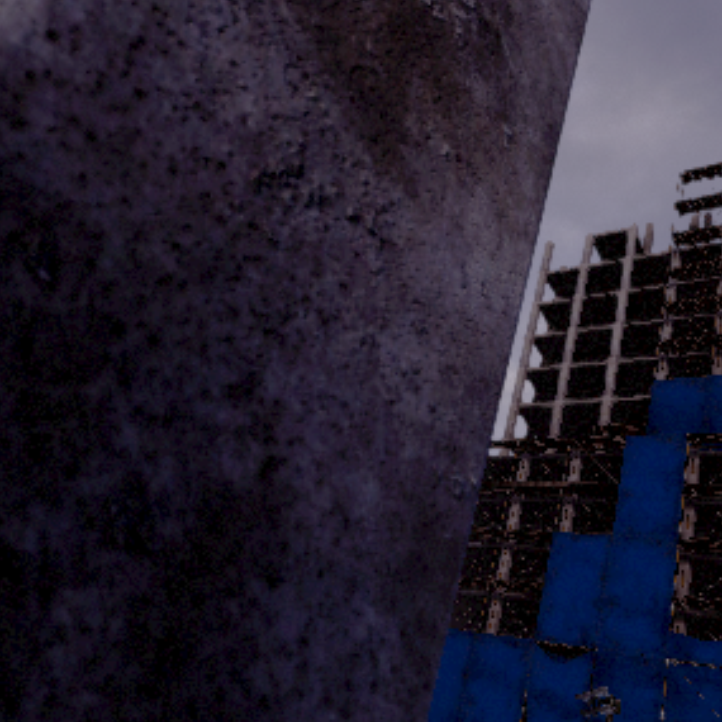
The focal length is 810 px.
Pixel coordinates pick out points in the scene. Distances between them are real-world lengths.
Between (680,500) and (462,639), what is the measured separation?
56.6 ft

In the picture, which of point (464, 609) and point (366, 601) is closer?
point (366, 601)

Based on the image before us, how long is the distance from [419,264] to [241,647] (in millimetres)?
400

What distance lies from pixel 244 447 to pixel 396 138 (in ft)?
1.18

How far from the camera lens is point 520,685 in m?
55.0

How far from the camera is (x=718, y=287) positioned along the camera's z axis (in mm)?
72511

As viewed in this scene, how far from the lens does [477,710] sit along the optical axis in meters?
55.2

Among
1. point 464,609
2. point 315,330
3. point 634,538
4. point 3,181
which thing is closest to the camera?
point 3,181

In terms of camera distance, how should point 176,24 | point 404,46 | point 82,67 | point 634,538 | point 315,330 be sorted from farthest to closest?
point 634,538, point 404,46, point 315,330, point 176,24, point 82,67

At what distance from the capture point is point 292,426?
0.60m

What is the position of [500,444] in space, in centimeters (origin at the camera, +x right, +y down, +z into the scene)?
(1078, 688, 6875)

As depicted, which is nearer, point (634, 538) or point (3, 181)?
point (3, 181)

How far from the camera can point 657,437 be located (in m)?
61.8

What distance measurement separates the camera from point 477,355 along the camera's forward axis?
0.87 metres

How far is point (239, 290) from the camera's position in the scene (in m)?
0.57

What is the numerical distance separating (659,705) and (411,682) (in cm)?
5638

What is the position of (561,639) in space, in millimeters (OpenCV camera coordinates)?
(12635, 18314, 55706)

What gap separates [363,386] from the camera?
2.25 feet

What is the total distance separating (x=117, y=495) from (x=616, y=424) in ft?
234

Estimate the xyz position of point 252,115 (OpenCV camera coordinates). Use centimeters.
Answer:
(-8, -18, 60)

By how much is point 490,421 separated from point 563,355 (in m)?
79.1

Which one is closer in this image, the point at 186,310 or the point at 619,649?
the point at 186,310

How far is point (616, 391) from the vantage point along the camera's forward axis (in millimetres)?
78075
